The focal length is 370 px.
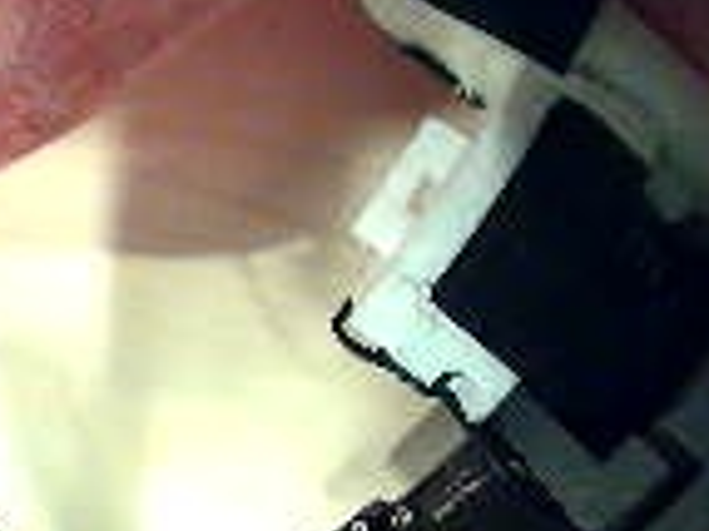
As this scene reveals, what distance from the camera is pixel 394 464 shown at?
0.331 ft

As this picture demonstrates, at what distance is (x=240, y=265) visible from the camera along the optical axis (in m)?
0.090

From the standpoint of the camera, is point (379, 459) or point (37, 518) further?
point (37, 518)

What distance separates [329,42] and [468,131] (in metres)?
0.035

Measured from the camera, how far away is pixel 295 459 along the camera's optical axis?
10.2cm

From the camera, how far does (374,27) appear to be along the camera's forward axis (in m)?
0.079

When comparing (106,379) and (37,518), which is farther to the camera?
(37,518)

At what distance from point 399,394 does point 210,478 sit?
71mm

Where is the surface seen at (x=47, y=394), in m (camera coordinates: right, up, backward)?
(-0.113, -0.046, -0.102)

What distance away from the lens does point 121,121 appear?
0.083 metres

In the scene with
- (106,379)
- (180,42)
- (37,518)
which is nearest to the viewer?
(180,42)

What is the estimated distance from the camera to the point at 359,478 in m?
0.103

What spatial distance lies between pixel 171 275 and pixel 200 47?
0.192 ft

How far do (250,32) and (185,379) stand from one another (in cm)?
9.4

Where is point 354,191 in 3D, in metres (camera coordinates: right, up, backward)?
(0.000, 0.017, -0.086)

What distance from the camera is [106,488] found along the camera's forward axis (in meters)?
0.111

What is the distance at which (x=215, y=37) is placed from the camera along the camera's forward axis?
0.079 metres

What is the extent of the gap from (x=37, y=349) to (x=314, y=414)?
0.334 ft

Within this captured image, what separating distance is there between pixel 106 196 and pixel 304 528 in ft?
0.409

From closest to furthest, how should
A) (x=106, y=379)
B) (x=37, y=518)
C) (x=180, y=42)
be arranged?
(x=180, y=42) < (x=106, y=379) < (x=37, y=518)

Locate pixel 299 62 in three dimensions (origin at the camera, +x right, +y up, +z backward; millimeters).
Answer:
(-10, 46, -80)

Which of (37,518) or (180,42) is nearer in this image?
(180,42)

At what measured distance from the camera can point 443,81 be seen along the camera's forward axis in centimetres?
8.1
